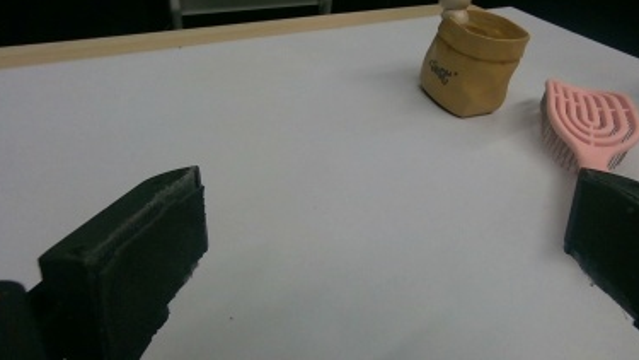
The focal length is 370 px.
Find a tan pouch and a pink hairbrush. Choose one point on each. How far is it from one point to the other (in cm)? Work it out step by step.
Tan pouch: pixel (474, 55), depth ~ 30.5 cm
Pink hairbrush: pixel (592, 125), depth ~ 30.4 cm
Gap in the image plane ~ 11.3 cm
Depth gap = 30.5 - 30.4 = 0.1 cm
Straight-line distance = sqrt(gap in the image plane**2 + depth gap**2) = sqrt(11.3**2 + 0.1**2) = 11.3 cm
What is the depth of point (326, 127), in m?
0.30
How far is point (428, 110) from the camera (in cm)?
34.6
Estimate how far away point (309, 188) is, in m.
0.24
